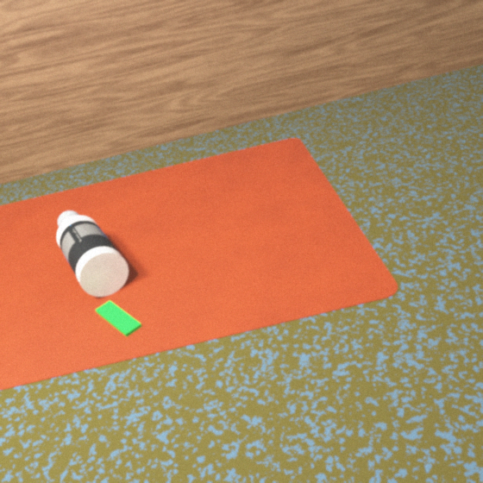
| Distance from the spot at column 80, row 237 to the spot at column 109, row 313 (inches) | 4.0 |
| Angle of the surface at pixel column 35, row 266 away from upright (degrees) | 90 |
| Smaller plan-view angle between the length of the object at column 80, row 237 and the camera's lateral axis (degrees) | 60 |
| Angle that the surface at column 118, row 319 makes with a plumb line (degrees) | 90 |
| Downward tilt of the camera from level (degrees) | 32 |
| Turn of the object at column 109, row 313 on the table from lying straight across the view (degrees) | 47 |
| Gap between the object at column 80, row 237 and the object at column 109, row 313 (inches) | 0.6 |
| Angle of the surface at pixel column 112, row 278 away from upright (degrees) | 0 |
